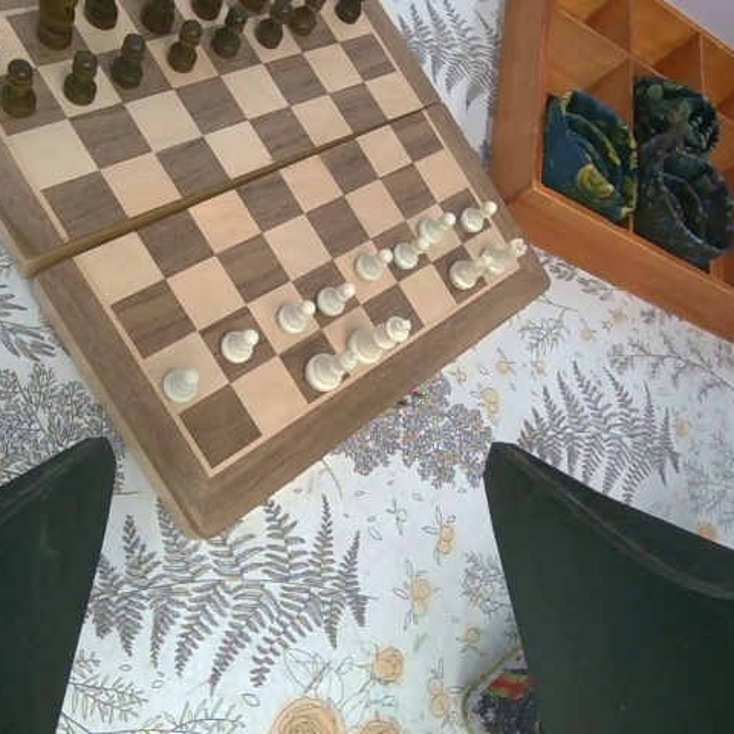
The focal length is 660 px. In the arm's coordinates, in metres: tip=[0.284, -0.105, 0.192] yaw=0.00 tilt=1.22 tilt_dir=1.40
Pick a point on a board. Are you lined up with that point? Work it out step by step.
Board: at (188, 279)
Spot straight below the gripper: (138, 521)
Offset right in the image ~ 0.009 m
Offset up in the image ~ 0.115 m
Image right, in the arm's axes = (cos(yaw), sin(yaw)) = (cos(0.00), sin(0.00)) = (1.000, 0.000)
Image up, in the arm's axes = (-sin(yaw), cos(yaw)) = (0.000, 1.000)
Move = offset right * image right + offset up * image up = 0.009 * (1.000, 0.000) + 0.115 * (0.000, 1.000) = (0.009, 0.115) m
New position = tip + move = (0.284, -0.105) + (0.009, 0.115) = (0.293, 0.010) m
Distance to move = sqrt(0.009**2 + 0.115**2) = 0.115 m
Lined up (within 0.02 m)? 0.115 >= 0.02, so no
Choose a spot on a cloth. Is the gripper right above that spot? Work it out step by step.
Cloth: at (591, 152)
Spot straight below the gripper: (138, 521)
Offset right in the image ~ 0.258 m
Offset up in the image ~ 0.242 m
Image right, in the arm's axes = (cos(yaw), sin(yaw)) = (cos(0.00), sin(0.00)) = (1.000, 0.000)
Image up, in the arm's axes = (-sin(yaw), cos(yaw)) = (0.000, 1.000)
Move = offset right * image right + offset up * image up = 0.258 * (1.000, 0.000) + 0.242 * (0.000, 1.000) = (0.258, 0.242) m
New position = tip + move = (0.284, -0.105) + (0.258, 0.242) = (0.542, 0.137) m
Distance to move = sqrt(0.258**2 + 0.242**2) = 0.354 m
Lined up (within 0.02 m)? 0.354 >= 0.02, so no
